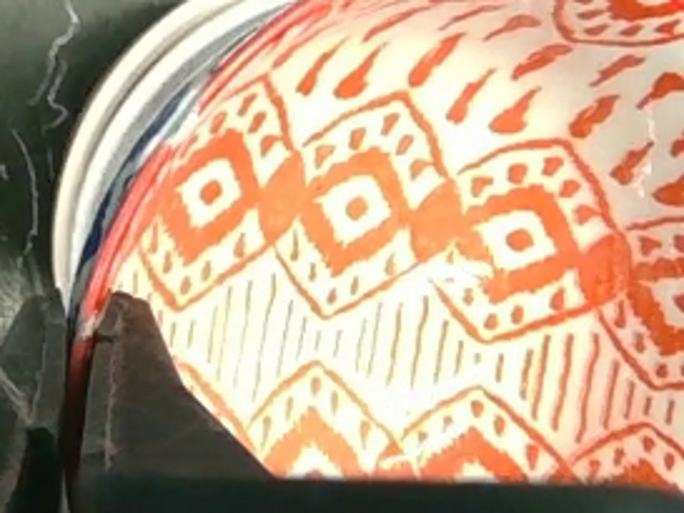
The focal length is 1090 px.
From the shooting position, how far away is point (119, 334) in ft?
0.400

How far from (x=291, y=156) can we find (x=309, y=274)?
2.1cm

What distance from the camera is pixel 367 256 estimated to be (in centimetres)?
19.8

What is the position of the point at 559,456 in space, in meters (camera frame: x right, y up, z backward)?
(0.037, -0.035, -0.203)

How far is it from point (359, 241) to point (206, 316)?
3.1 centimetres

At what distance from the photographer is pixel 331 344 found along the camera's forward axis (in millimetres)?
198

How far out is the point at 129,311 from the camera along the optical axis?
13.3 centimetres

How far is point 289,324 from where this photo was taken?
0.635ft

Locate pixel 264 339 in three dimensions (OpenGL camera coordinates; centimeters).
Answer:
(-1.4, -1.4, -19.1)

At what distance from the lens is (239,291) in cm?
18.8

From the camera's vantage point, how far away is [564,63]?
0.189m

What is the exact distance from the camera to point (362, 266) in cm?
19.8

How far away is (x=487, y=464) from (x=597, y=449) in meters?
0.019

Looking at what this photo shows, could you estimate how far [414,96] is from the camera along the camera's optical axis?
192 millimetres

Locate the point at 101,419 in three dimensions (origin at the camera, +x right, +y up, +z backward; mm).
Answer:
(-22, -15, -96)
